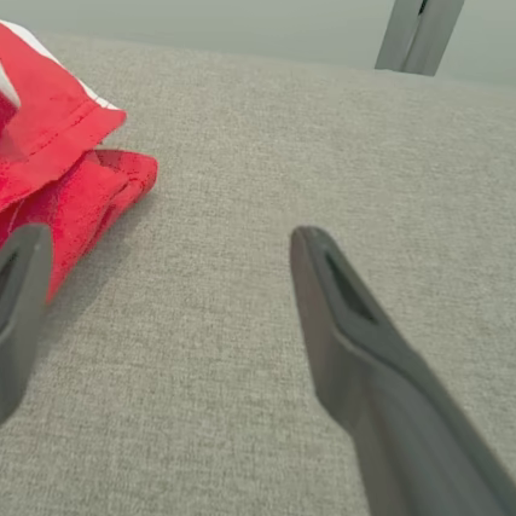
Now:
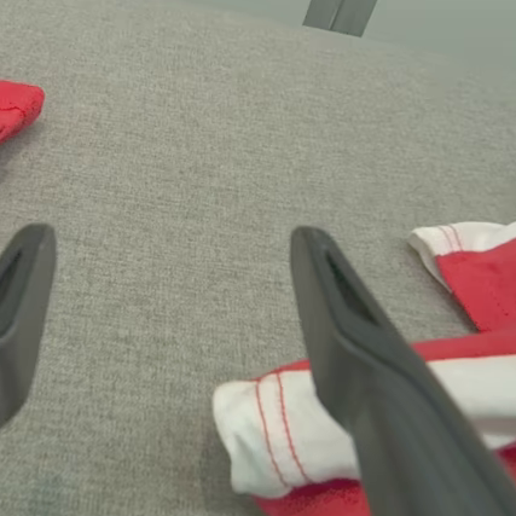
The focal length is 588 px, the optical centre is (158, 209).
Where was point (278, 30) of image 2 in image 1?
[362, 81]
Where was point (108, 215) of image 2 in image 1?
[227, 282]
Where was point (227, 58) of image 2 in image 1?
[318, 115]
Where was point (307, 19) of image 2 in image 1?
[379, 60]
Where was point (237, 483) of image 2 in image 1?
out of view
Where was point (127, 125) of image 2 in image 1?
[234, 191]
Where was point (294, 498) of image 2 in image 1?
out of view
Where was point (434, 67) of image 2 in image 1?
out of view
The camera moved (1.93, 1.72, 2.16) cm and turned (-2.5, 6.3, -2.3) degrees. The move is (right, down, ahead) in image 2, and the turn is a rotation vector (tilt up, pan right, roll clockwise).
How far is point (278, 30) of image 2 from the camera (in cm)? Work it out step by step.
Same point in image 1: (362, 81)
Lens distortion: small
Corrected for the turn = (362, 81) rotated by (2.5, -6.3, 2.3) degrees = (299, 65)
Shift in y = 65 - 30 = 35 px
Pixels from centre = 65 - 209 = -144 px
Depth = (focal length * move down - pixels from centre * move ahead) / shift = (588 * 1.72 - (-144) * 2.16) / 35 = (1011.36 - (-311.04)) / 35 = 1322.4 / 35 = 37.8 cm
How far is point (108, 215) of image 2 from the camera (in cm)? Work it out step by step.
Same point in image 1: (227, 282)
Lens distortion: small
Corrected for the turn = (227, 282) rotated by (2.5, -6.3, 2.3) degrees = (159, 257)
Shift in x = 159 - 108 = 51 px
Pixels from centre = 159 - 158 = 1 px
Depth = (focal length * move right - pixels from centre * move ahead) / shift = (588 * 1.93 - 1 * 2.16) / 51 = (1134.84 - 2.16) / 51 = 1132.68 / 51 = 22.2 cm
